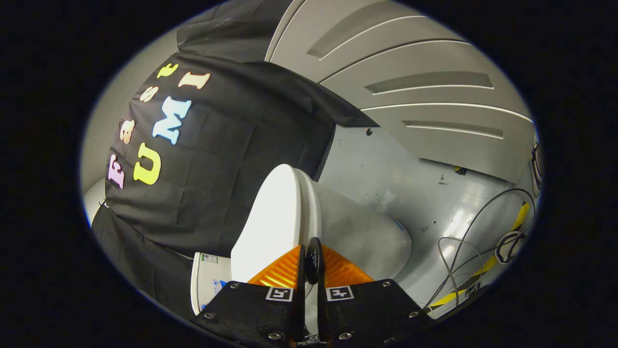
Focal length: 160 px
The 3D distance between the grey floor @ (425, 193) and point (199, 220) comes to 53.1 in.
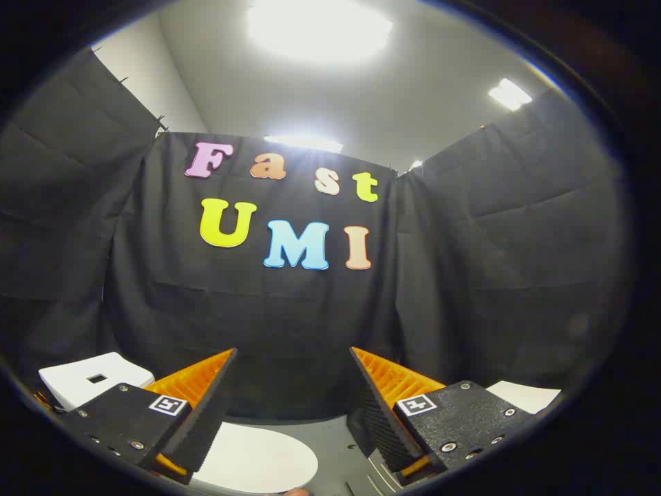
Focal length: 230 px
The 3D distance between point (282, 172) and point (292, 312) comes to 39.1 in.
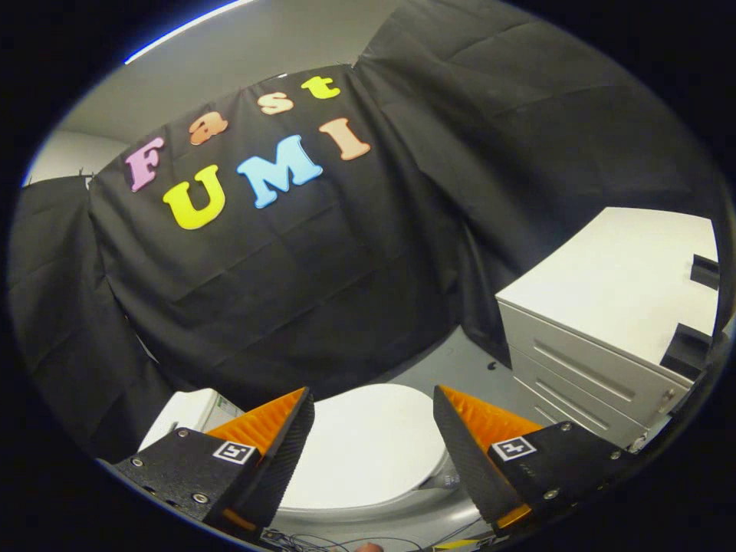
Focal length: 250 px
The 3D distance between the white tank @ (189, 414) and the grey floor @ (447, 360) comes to 45.3 in.
